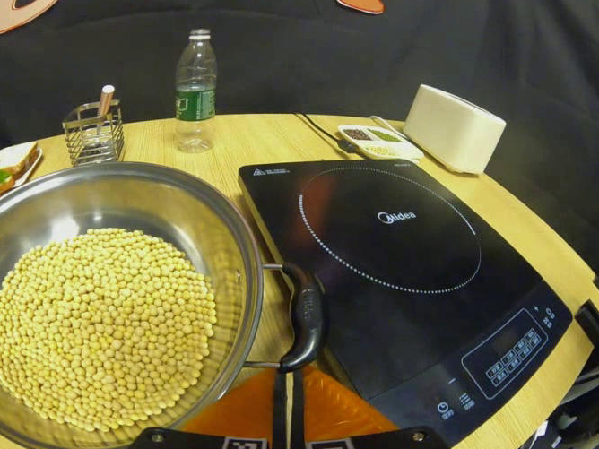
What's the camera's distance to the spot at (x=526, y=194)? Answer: Around 832 millimetres.
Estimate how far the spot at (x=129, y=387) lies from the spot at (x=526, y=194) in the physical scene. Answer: Around 1229 millimetres.
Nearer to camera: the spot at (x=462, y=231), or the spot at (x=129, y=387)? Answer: The spot at (x=129, y=387).
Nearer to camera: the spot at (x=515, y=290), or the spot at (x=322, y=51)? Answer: The spot at (x=515, y=290).
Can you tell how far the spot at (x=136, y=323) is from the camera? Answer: Around 181 millimetres.
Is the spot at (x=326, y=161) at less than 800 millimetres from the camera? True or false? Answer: True.
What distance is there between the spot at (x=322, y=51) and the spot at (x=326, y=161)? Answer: Around 503 millimetres.
